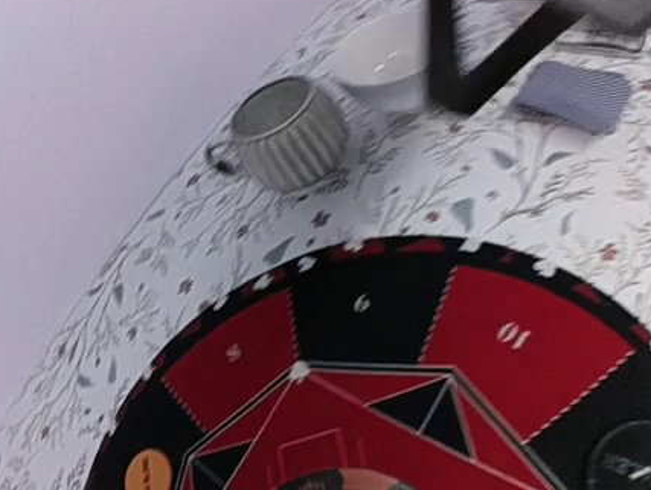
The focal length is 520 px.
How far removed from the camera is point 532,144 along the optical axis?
394 mm

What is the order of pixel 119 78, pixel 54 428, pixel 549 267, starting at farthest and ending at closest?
1. pixel 119 78
2. pixel 54 428
3. pixel 549 267

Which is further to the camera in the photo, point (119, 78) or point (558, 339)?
point (119, 78)

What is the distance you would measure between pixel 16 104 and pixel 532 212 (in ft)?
1.538

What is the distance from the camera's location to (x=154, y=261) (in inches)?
20.22

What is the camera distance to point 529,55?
148 mm

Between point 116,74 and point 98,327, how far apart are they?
10.38 inches

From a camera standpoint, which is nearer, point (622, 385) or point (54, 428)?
point (622, 385)

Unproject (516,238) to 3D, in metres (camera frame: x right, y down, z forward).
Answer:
(0.135, -0.005, 0.353)

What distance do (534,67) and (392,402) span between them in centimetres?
33.1

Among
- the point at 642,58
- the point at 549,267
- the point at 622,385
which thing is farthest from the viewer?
the point at 642,58

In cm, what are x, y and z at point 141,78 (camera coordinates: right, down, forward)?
(-20.0, -18.0, 52.1)

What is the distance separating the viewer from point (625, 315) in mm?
285

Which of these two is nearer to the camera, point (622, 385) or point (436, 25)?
point (436, 25)

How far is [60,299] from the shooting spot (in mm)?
521

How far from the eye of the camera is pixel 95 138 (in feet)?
1.651

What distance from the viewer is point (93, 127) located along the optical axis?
0.499 m

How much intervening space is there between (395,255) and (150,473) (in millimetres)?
256

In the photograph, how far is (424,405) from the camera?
311mm

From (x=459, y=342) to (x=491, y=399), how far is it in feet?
0.148

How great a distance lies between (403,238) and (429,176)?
0.211 ft

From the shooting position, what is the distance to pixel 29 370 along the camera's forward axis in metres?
0.508

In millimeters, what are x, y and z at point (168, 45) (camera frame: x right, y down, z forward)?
(-175, -222, 533)
